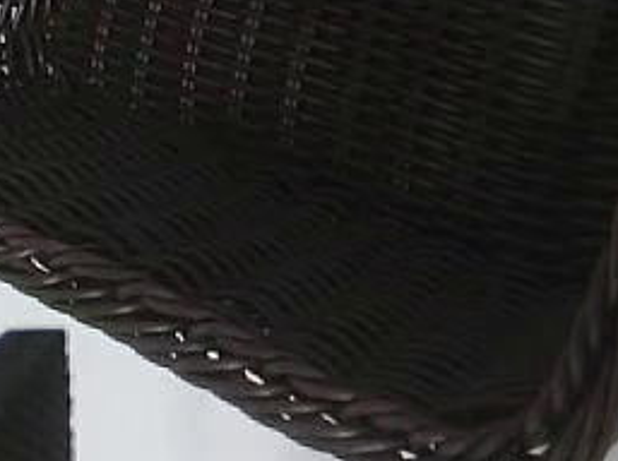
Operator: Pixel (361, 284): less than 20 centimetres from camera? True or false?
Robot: false
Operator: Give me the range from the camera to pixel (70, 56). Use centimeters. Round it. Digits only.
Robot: 42
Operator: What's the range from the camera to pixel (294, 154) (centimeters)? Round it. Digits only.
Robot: 38
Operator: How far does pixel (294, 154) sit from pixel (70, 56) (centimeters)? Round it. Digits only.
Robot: 10
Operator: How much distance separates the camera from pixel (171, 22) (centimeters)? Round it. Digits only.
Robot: 41
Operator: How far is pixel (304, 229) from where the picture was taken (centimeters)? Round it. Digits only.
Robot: 34
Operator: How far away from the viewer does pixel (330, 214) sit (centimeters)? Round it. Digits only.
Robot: 35
